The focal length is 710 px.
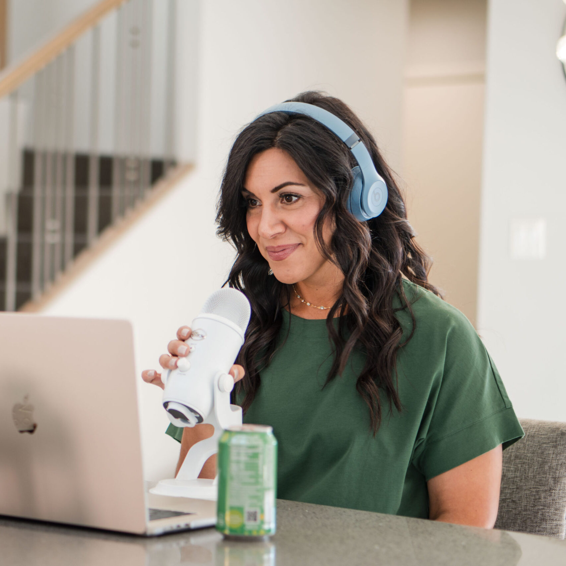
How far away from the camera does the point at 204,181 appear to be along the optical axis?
11.8ft

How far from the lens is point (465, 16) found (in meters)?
4.37

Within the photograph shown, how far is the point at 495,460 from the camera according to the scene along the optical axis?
4.10ft

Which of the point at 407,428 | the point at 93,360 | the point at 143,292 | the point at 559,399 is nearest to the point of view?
the point at 93,360

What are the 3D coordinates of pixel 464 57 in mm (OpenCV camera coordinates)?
(1123, -1401, 4379)

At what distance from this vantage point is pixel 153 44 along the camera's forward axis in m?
4.71

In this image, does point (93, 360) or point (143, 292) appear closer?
point (93, 360)

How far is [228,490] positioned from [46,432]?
248 millimetres

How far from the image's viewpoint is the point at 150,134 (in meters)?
3.72

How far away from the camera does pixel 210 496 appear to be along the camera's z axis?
0.97m

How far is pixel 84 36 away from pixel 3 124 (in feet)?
5.18

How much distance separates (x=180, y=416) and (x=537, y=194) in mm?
1903

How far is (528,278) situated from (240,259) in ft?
4.34

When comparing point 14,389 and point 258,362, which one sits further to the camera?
point 258,362

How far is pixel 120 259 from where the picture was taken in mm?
3311

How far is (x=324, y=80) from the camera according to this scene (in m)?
4.01

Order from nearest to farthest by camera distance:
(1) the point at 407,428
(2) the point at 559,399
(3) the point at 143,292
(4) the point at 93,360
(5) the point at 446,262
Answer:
(4) the point at 93,360
(1) the point at 407,428
(2) the point at 559,399
(3) the point at 143,292
(5) the point at 446,262

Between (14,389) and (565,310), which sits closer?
(14,389)

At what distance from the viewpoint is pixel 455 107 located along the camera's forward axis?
4430mm

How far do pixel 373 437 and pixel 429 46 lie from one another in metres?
3.71

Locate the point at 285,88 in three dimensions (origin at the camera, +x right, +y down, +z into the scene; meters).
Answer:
(0.02, -1.08, 3.92)

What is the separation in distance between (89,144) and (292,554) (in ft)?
16.0

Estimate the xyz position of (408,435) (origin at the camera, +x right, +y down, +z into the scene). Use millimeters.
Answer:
(227, 276, 1278)
